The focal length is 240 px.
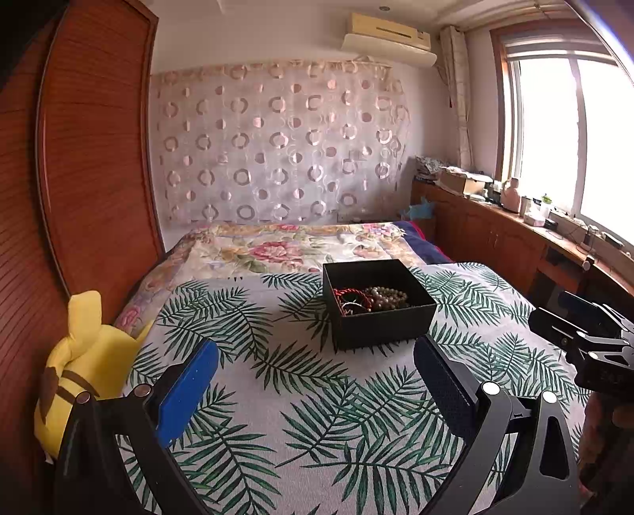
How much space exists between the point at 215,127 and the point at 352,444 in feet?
7.204

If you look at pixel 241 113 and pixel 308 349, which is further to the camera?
pixel 241 113

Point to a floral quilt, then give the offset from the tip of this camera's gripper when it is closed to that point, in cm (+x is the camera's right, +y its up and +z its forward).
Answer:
(285, 248), offset (-15.8, 14.6, 112.2)

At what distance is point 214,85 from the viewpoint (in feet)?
4.850

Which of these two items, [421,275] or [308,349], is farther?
[421,275]

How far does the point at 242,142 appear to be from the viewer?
178.0 cm

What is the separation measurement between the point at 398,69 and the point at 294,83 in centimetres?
99.5

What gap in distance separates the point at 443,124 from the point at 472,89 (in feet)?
1.738

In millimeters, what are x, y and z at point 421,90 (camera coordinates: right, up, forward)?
(1008, 1720, 1708)

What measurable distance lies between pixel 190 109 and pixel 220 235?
129.7 cm

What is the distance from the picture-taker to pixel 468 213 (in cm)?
148.0

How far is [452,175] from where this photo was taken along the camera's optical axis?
1.599m

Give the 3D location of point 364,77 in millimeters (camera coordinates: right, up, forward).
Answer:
(422, 1697, 1620)

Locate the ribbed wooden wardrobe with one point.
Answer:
(91, 159)

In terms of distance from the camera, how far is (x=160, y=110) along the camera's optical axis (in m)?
1.463

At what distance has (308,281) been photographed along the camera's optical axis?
0.432 m

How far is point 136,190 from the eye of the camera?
0.892 m

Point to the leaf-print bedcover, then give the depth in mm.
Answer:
[301, 400], 227 mm

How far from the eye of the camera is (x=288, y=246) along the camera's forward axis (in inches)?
50.26

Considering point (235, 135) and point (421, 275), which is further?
point (235, 135)
